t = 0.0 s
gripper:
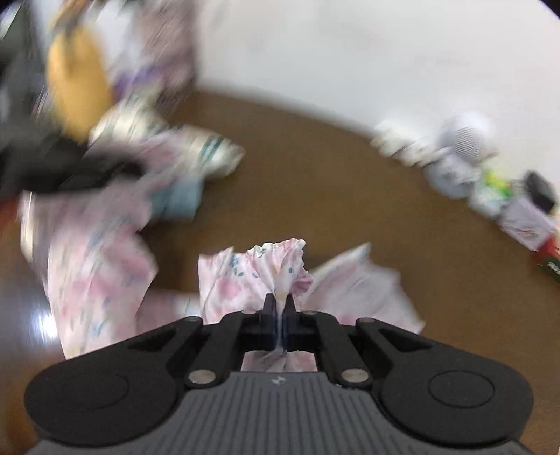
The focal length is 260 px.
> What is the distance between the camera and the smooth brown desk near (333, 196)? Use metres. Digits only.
0.346
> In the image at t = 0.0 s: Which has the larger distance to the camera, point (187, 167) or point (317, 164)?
point (317, 164)
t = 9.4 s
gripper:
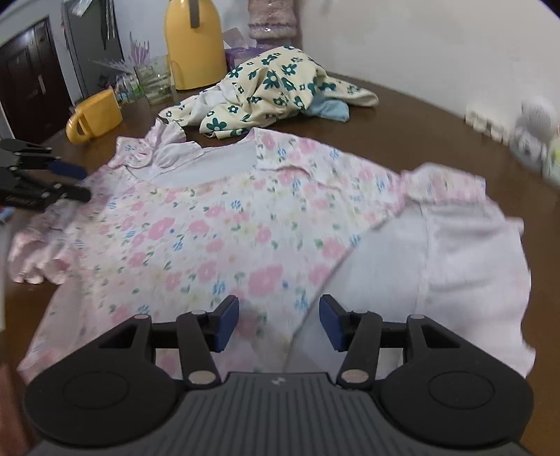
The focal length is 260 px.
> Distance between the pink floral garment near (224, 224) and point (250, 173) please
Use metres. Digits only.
0.073
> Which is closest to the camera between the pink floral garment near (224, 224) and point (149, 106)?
pink floral garment near (224, 224)
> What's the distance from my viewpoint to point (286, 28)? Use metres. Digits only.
0.529
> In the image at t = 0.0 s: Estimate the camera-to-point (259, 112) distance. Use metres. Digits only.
0.501
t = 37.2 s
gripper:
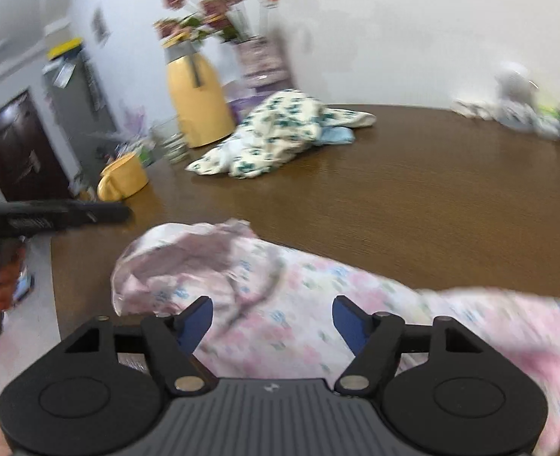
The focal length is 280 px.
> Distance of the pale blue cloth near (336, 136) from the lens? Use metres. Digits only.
0.480
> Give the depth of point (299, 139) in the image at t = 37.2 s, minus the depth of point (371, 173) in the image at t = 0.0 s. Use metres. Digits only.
0.062
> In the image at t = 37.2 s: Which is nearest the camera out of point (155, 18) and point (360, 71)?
point (360, 71)
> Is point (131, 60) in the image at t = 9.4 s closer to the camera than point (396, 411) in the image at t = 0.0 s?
no
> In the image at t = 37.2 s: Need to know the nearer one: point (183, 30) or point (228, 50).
point (183, 30)
